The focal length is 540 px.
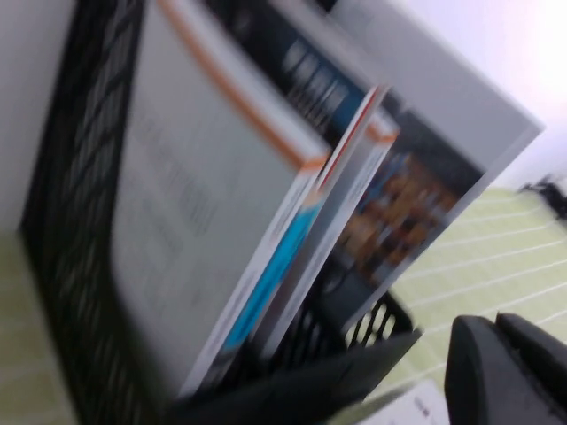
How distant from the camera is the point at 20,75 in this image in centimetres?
39.7

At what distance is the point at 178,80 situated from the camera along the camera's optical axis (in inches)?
9.71

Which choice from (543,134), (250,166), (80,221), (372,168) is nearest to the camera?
(250,166)

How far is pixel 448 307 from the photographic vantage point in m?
0.722

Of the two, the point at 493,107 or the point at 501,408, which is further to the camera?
the point at 493,107

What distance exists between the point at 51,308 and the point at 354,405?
0.256 meters

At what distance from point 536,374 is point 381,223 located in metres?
0.355

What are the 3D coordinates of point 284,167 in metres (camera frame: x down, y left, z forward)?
(-0.019, 0.000, 0.210)

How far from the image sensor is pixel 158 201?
0.273 meters

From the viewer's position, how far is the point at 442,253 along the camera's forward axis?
2.730 ft

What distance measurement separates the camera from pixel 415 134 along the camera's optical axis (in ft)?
1.399

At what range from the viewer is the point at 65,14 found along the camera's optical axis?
0.384m

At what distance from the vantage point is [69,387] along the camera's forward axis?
15.87 inches

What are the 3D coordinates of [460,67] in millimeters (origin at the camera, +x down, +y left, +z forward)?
(-114, -133, 413)

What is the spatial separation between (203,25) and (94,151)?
12.7 cm

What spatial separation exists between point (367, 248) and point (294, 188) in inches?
9.92

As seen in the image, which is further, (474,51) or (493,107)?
(474,51)

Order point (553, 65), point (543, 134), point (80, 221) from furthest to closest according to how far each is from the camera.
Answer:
point (543, 134) → point (553, 65) → point (80, 221)

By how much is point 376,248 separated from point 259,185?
247 millimetres

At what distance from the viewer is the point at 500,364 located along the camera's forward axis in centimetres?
9.1

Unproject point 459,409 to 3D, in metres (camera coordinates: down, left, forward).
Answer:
(0.038, -0.034, 0.107)

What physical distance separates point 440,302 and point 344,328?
0.980ft

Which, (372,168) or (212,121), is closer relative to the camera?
(212,121)
